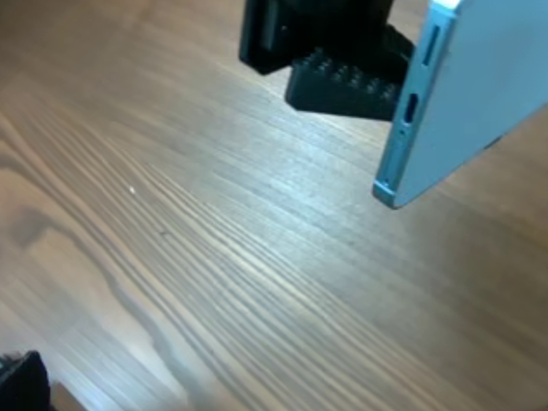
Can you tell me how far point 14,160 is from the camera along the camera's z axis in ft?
2.216

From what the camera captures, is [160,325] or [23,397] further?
[160,325]

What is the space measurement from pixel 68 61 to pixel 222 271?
0.361m

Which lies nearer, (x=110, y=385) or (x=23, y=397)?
(x=23, y=397)

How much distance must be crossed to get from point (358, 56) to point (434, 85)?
102 millimetres

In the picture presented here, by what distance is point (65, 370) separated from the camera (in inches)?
21.61

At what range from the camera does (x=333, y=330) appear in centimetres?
45.8

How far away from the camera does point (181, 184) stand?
569 millimetres

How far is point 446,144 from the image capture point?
158 mm

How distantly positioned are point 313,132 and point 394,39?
288mm

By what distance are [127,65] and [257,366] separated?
38.2 cm

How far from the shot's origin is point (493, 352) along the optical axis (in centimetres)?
40.5

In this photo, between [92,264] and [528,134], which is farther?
[92,264]

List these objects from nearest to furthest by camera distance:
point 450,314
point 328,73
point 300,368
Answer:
point 328,73
point 450,314
point 300,368

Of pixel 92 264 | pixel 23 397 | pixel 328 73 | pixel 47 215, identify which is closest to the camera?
pixel 23 397

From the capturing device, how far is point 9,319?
0.596 metres

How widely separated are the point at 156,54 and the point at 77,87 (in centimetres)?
10.9

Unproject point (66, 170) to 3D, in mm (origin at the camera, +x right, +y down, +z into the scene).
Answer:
(-226, -39, 636)

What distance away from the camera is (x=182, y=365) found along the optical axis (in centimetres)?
50.2

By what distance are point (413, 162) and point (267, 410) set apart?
1.175 ft

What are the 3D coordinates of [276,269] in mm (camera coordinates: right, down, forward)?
(4, 56, 496)

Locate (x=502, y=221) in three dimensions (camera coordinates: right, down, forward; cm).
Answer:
(18.1, 1.2, 43.3)

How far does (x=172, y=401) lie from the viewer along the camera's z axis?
494mm
